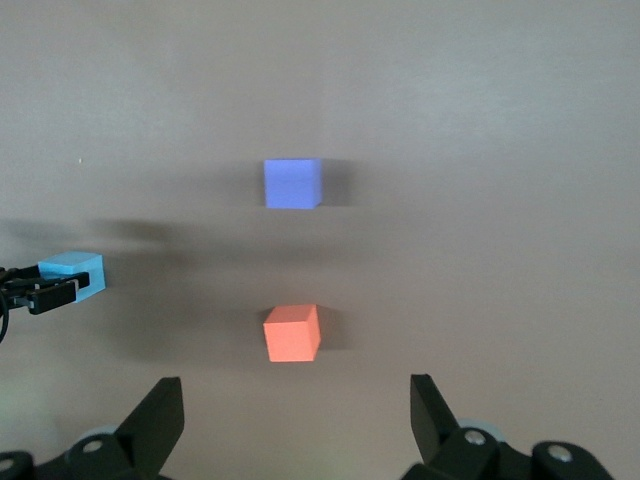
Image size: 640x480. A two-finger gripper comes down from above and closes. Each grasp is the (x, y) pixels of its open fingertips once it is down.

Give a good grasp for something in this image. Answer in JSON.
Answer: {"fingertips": [[282, 151], [309, 211]]}

